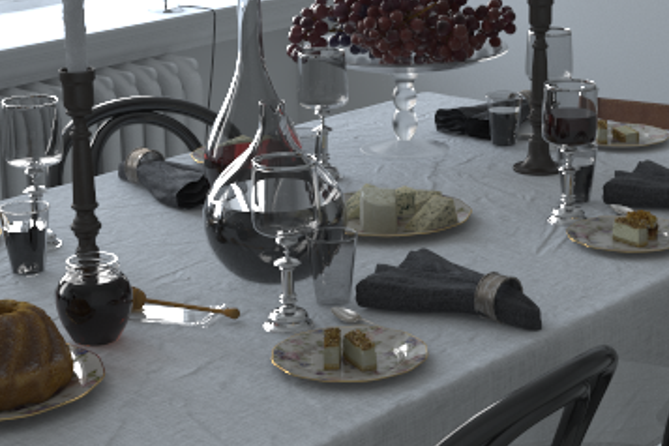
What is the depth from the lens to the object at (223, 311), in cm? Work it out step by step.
Edges: (132, 301), (238, 309)
Actual size parallel to the image plane ≈ 13.4 cm
Size in the image = √((238 - 132)² + (309 - 301)²) = 106 px
Focal length ≈ 1660 px
Depth = focal length · actual size / size in the image = 1660 · 13.4 / 106 = 209.8 cm
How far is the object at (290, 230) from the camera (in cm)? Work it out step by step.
Edges: (282, 152), (291, 331)
Actual size parallel to the image plane ≈ 22.0 cm
Size in the image = √((291 - 282)² + (331 - 152)²) = 179 px
Depth = focal length · actual size / size in the image = 1660 · 22.0 / 179 = 204.0 cm
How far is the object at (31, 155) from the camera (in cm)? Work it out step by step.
Edges: (44, 93), (47, 246)
Actual size parallel to the image plane ≈ 21.7 cm
Size in the image = √((47 - 44)² + (246 - 93)²) = 153 px
Depth = focal length · actual size / size in the image = 1660 · 21.7 / 153 = 235.4 cm
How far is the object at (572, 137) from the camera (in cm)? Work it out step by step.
Edges: (571, 76), (564, 226)
Actual size parallel to the image plane ≈ 22.7 cm
Size in the image = √((571 - 564)² + (226 - 76)²) = 150 px
Depth = focal length · actual size / size in the image = 1660 · 22.7 / 150 = 251.2 cm
